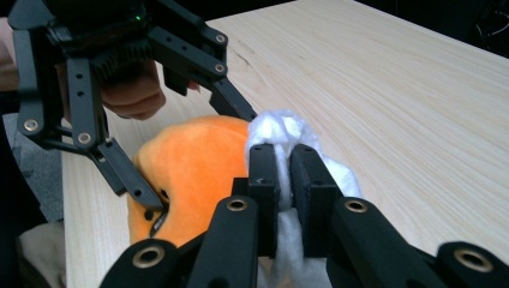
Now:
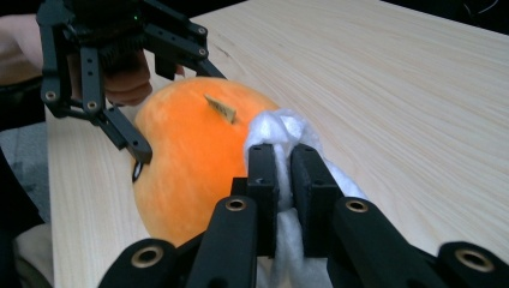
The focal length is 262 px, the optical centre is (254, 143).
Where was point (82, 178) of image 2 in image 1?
[96, 183]
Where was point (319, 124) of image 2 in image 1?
[343, 146]
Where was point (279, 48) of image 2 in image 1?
[300, 61]
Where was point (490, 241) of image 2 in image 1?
out of view
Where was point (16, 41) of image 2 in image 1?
moved
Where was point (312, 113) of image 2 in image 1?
[335, 134]
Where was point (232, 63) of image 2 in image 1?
[252, 72]
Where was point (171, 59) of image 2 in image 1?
moved
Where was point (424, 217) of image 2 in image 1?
hidden
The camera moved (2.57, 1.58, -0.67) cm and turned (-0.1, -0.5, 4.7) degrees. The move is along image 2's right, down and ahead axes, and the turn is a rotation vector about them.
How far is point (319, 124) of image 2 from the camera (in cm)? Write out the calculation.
In image 1: (343, 146)
Lens distortion: small
With the camera's turn undone = (343, 146) rotated by (0.1, 0.5, -4.7) degrees = (345, 138)
Disparity in x = 345 − 319 = 26 px
Pixels from centre = 345 − 254 = 91 px
Depth = (focal length × move right − pixels from centre × move ahead) / disparity = (262 × 2.57 − 91 × (-0.67)) / 26 = (673.34 − (-60.97)) / 26 = 734.31 / 26 = 28.2 cm
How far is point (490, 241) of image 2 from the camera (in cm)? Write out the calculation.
In image 1: out of view, so can't triangulate
Depth by eye ≈ 18.1 cm
